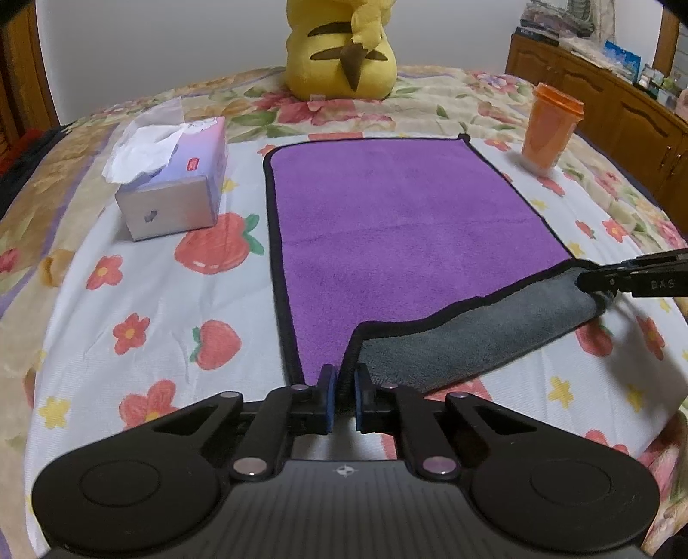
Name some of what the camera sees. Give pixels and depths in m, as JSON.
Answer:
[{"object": "purple towel", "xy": [409, 224], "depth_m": 0.283}, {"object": "bed", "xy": [142, 266], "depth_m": 0.239}, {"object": "stuffed toy", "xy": [340, 47], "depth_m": 0.465}, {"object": "tissue box", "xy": [172, 179], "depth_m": 0.228}]

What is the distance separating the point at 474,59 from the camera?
136.5cm

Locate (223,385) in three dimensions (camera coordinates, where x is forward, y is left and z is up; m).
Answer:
(0.182, 0.076, -0.054)

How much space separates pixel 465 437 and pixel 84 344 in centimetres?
26.0

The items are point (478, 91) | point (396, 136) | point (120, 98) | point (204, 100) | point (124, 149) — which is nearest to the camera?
point (124, 149)

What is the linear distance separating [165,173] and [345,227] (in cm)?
16.8

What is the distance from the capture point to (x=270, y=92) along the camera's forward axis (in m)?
0.597

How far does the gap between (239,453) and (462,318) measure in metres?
0.172

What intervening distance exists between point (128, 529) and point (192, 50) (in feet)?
5.611

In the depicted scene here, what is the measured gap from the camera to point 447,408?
9.0cm

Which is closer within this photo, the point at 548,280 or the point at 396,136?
the point at 548,280

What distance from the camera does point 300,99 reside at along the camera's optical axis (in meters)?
0.572

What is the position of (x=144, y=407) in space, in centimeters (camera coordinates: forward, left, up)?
(16.4, 12.9, -6.9)

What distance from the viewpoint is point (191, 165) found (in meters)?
0.238

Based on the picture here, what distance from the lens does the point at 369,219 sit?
0.929 ft

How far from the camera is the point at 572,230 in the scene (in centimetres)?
31.6

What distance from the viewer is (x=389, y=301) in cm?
22.7

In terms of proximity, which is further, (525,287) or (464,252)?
(464,252)
